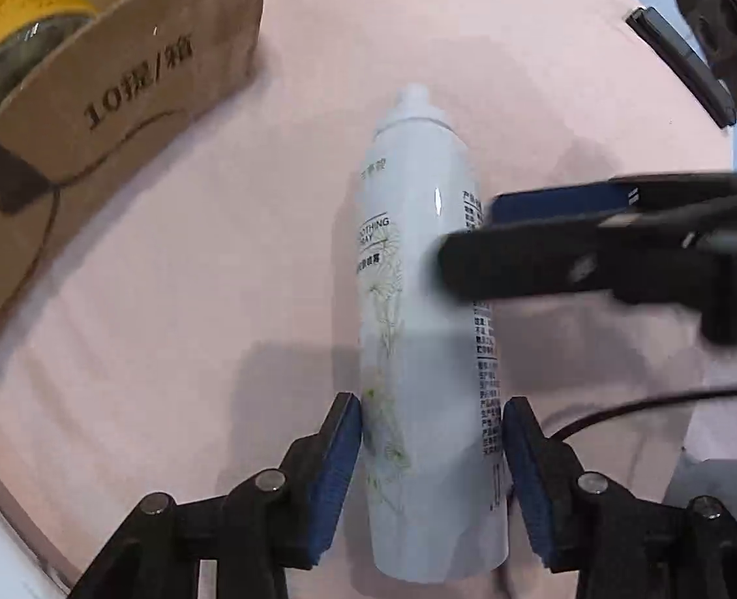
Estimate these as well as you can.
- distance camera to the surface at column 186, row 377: 13.6 centimeters.
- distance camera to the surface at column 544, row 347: 17.0 centimeters.
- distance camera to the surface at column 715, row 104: 28.0 centimeters.
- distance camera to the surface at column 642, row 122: 24.0 centimeters.
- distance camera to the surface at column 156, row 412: 13.0 centimeters.
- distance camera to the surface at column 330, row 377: 14.8 centimeters.
